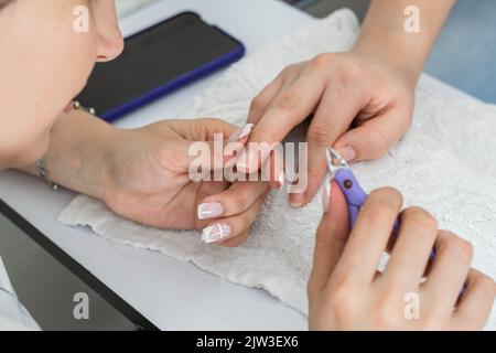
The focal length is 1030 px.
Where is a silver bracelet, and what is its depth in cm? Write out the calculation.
Position in the image: (42, 160)
Endpoints: (43, 179), (82, 106)
Size in pixels = sqrt((82 - 43)**2 + (179 - 106)**2) = 83 px
Physical size ~ 5.8 cm
Distance = focal length * physical size / size in pixels = 1030 * 5.8 / 83 = 72.0 cm
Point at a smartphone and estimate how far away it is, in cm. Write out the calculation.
Position in the image: (158, 64)
Endpoints: (81, 102), (226, 33)
Size in pixels = sqrt((226 - 81)**2 + (102 - 33)**2) = 161 px
Physical size ~ 12.6 cm
Distance = focal length * physical size / size in pixels = 1030 * 12.6 / 161 = 80.6 cm
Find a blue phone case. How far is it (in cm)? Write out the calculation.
Position in the image: (176, 81)
Endpoints: (101, 118), (239, 41)
Size in pixels = sqrt((239 - 101)**2 + (118 - 41)**2) = 158 px
Physical size ~ 12.2 cm
Distance = focal length * physical size / size in pixels = 1030 * 12.2 / 158 = 79.5 cm
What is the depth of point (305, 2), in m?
0.960
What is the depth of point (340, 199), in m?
0.569
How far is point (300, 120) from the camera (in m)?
0.683
